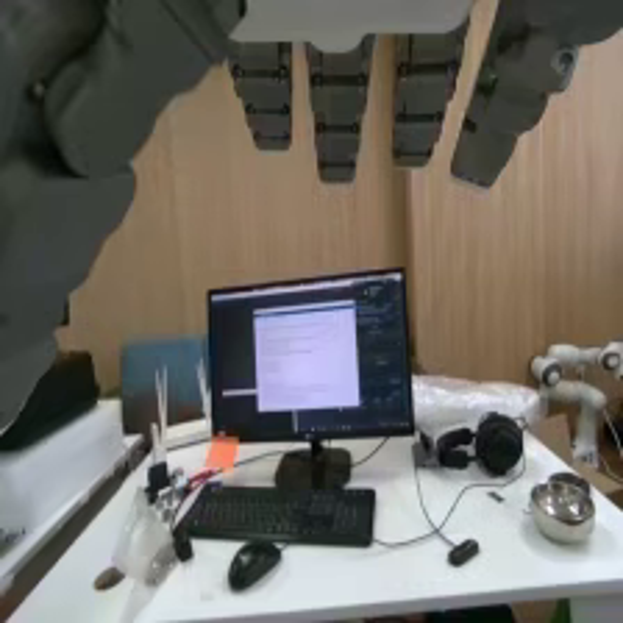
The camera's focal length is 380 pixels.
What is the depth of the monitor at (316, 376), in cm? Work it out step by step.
Physical size ≈ 53.4 cm
Opposite edges: (213, 383), (410, 371)
Size in pixels = √((410 − 213)² + (383 − 371)²) = 197 px
Depth = focal length × physical size / size in pixels = 380 × 53.4 / 197 = 103.0 cm
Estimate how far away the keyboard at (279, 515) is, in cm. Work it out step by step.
Physical size ≈ 42.3 cm
Opposite edges: (190, 513), (371, 519)
Size in pixels = √((371 − 190)² + (519 − 513)²) = 181 px
Depth = focal length × physical size / size in pixels = 380 × 42.3 / 181 = 88.8 cm
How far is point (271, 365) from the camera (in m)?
1.04
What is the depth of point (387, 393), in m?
0.99
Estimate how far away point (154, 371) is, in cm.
251.3
